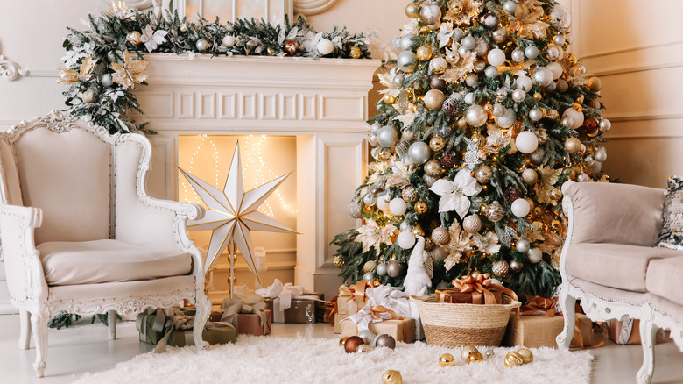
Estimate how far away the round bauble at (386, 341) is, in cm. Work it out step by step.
Endpoints: (374, 341), (395, 341)
Real span ≈ 9.2 cm
Span in the image = 395 - 374 = 21 px
Focal length ≈ 670 px
Depth = focal length × real span / span in the image = 670 × 9.2 / 21 = 293.5 cm
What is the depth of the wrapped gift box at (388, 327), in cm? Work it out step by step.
Endpoints: (340, 330), (415, 330)
Real span ≈ 35.8 cm
Span in the image = 415 - 340 = 75 px
Depth = focal length × real span / span in the image = 670 × 35.8 / 75 = 319.8 cm
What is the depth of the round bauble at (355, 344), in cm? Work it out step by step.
Endpoints: (344, 343), (364, 343)
Real span ≈ 8.8 cm
Span in the image = 364 - 344 = 20 px
Depth = focal length × real span / span in the image = 670 × 8.8 / 20 = 294.8 cm
